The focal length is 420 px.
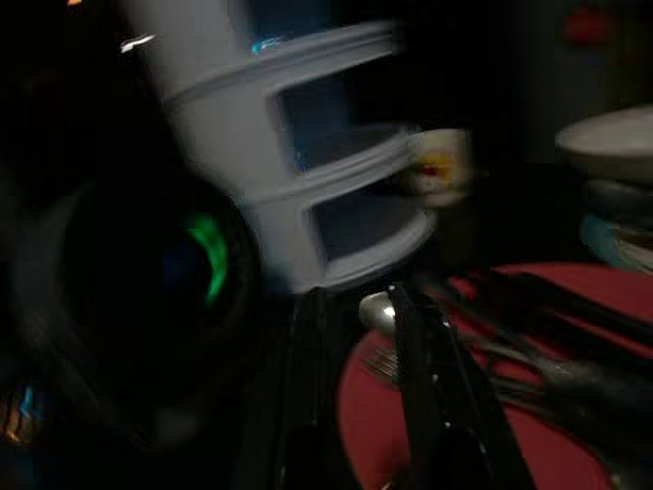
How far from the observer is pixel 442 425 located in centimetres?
6.6

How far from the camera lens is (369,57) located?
0.366 metres

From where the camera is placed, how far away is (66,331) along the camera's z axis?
0.730 feet

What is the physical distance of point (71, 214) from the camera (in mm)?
231

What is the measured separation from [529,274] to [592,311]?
0.176 feet

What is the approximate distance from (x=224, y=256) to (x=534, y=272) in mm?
225

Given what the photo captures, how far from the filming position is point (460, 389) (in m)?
0.071

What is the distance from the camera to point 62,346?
22.7cm

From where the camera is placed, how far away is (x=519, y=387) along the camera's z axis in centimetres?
21.7

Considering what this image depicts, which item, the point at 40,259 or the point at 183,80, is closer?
the point at 40,259

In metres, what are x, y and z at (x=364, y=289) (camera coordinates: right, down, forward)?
(0.033, 0.043, 0.386)

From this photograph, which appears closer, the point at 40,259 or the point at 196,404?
the point at 40,259

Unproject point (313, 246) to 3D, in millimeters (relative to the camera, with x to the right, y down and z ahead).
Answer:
(-14, 3, 381)

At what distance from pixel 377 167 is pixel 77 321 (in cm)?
26.1

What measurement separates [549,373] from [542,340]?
38mm

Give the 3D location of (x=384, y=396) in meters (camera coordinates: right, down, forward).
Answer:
(0.031, 0.088, 0.238)

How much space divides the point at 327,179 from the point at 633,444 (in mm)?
266

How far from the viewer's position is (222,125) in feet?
1.132

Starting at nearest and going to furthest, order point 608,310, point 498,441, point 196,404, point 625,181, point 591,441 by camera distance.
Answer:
1. point 498,441
2. point 591,441
3. point 608,310
4. point 196,404
5. point 625,181

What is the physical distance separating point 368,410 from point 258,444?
0.593 ft

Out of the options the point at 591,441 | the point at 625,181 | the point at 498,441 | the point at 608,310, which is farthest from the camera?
the point at 625,181

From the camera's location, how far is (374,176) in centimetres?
37.9

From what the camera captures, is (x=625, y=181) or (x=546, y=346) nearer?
(x=546, y=346)
